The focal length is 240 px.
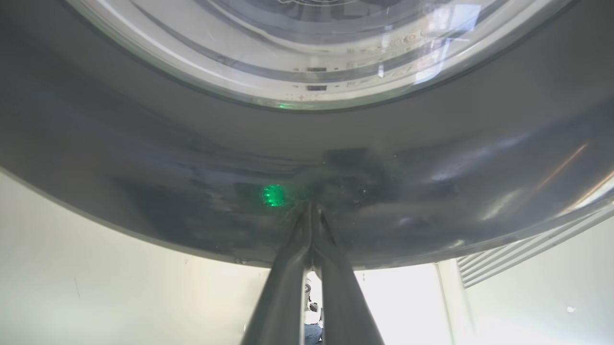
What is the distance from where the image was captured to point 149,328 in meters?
0.604

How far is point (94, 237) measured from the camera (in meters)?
0.445

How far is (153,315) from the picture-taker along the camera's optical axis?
0.620 meters

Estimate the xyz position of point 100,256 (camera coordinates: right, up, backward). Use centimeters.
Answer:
(-42.4, -14.6, -46.0)

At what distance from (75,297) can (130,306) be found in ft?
0.524

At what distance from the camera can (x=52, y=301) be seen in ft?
1.183

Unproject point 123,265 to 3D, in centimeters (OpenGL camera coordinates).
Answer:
(-42.2, -18.4, -51.7)

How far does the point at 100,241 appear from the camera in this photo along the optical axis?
1.508 feet

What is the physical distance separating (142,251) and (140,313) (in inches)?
6.03

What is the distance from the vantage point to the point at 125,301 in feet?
1.717

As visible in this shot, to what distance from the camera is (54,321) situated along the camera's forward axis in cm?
36.4

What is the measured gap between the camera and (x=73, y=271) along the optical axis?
400 millimetres

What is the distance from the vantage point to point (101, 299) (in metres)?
0.459

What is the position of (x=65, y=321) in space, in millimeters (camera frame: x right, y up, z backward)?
(-427, -240, -383)
